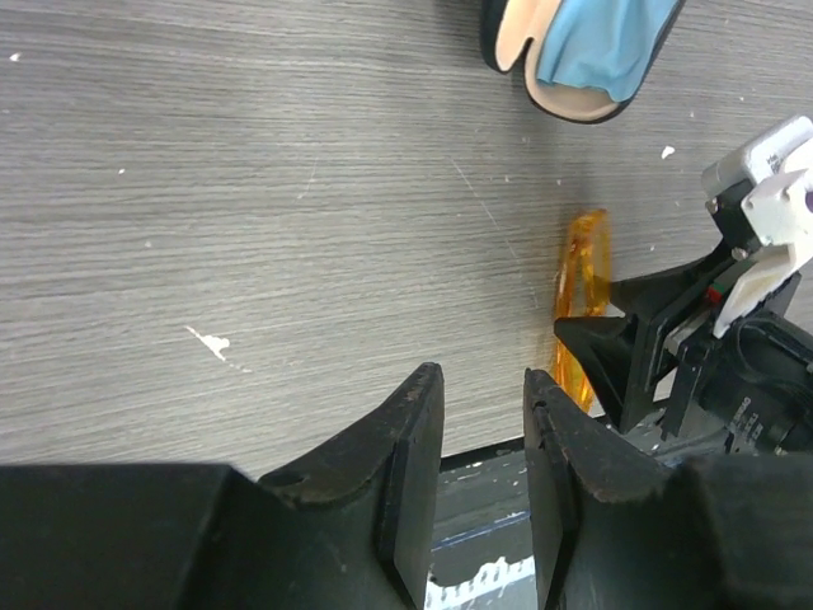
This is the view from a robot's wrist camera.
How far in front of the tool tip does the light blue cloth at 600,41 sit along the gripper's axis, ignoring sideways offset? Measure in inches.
7.1 in

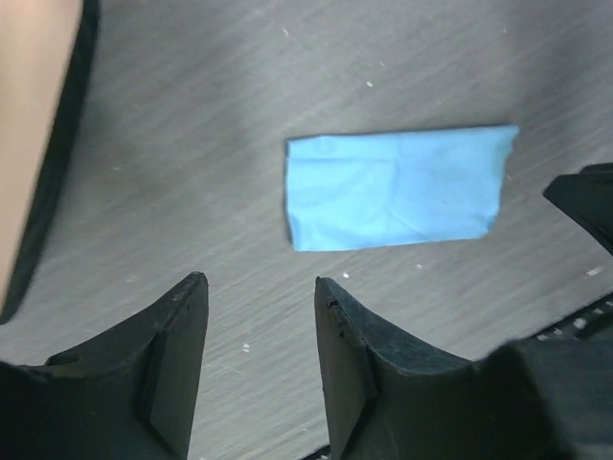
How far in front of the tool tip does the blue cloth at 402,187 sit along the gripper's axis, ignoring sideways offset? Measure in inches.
3.6 in

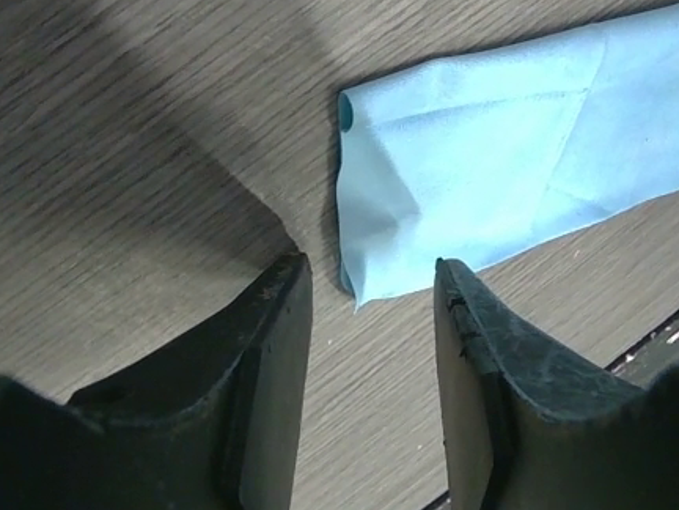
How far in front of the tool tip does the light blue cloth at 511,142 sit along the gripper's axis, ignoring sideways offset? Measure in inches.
1.0 in

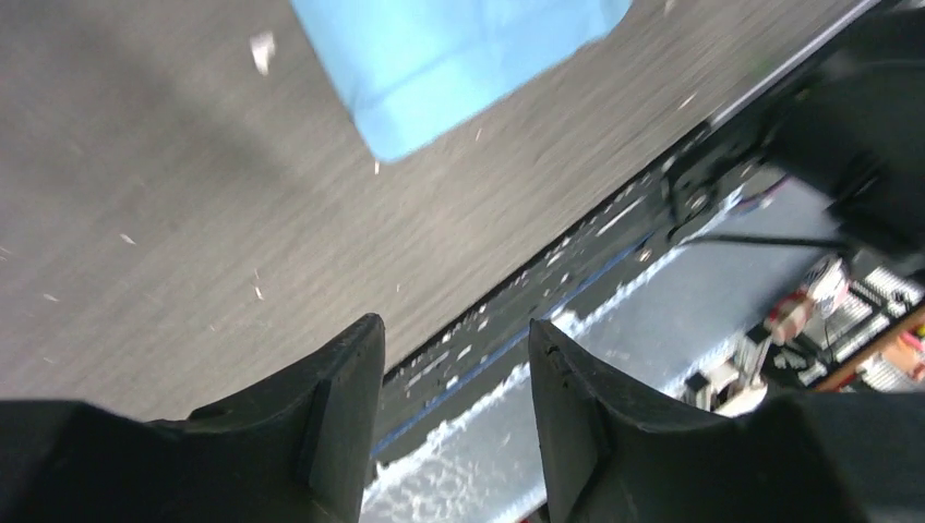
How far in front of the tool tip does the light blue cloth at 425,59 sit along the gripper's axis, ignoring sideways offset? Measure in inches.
3.6 in

